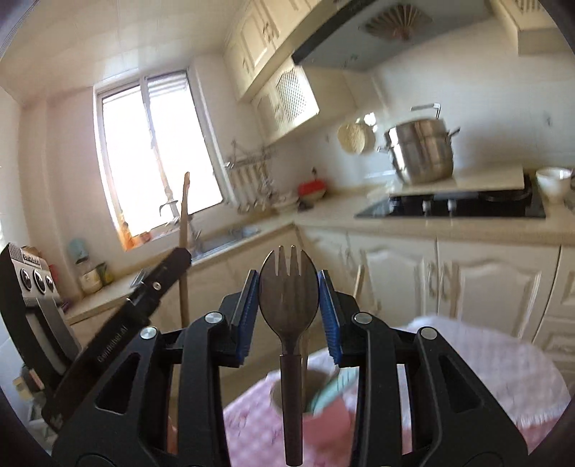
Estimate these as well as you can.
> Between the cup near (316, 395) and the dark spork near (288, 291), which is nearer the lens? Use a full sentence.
Of the dark spork near (288, 291) and the cup near (316, 395), the lower depth value goes to the dark spork.
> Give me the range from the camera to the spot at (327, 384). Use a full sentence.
The estimated depth of the spot at (327, 384) from the camera is 0.193 m.
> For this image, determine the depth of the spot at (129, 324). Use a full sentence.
The spot at (129, 324) has a depth from the camera of 0.083 m.
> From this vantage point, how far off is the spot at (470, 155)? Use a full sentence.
The spot at (470, 155) sits 0.758 m from the camera.
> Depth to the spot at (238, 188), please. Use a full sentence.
The spot at (238, 188) has a depth from the camera of 1.696 m.
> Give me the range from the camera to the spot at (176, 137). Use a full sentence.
In camera coordinates, the spot at (176, 137) has a depth of 1.551 m.
